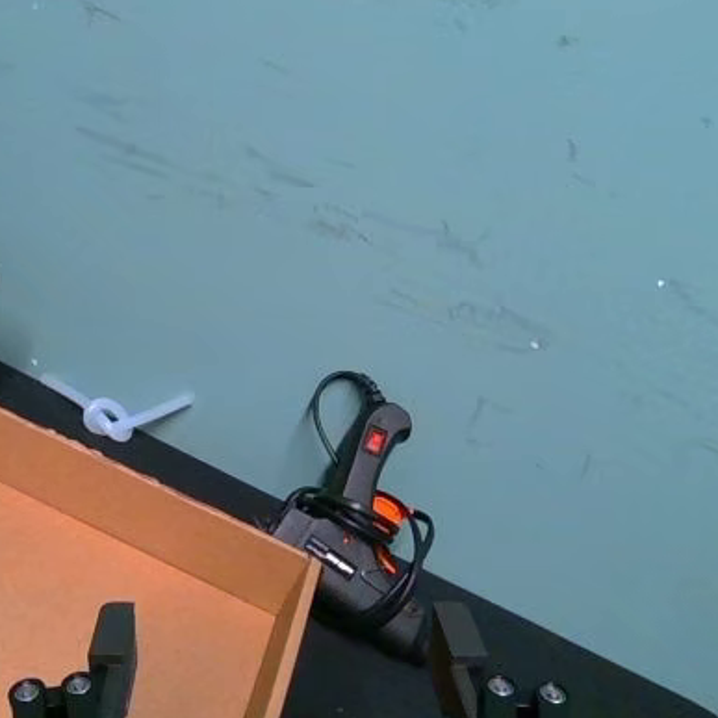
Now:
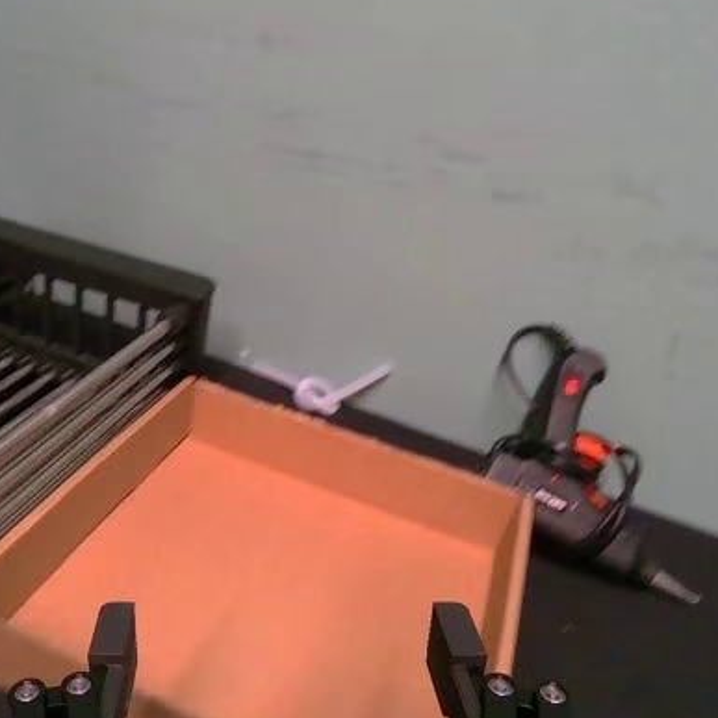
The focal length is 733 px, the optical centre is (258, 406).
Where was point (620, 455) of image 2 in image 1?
[415, 520]
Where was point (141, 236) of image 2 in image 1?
out of view
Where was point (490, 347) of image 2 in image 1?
[298, 390]
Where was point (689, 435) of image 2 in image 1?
[483, 503]
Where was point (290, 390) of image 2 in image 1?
[80, 410]
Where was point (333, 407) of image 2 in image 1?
[125, 434]
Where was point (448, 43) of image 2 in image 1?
[287, 56]
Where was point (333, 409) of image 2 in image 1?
[124, 436]
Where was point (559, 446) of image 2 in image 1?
[355, 505]
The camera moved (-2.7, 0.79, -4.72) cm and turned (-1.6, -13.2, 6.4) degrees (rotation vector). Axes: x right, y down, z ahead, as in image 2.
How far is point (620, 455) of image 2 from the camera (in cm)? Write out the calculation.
In image 1: (415, 520)
Lens distortion: small
Without the rotation = (415, 520) rotated by (1.6, 13.2, -6.4) degrees = (615, 478)
Disparity in y = 478 - 455 = 23 px
Pixels from centre = 478 - 406 = 72 px
Depth = (focal length × move down - pixels from centre × move ahead) / disparity = (733 × 0.79 - 72 × (-4.72)) / 23 = (579.07 - (-339.84)) / 23 = 918.91 / 23 = 40.0 cm
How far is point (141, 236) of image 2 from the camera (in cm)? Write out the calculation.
In image 1: out of view, so can't triangulate
Estimated depth ≈ 53.1 cm
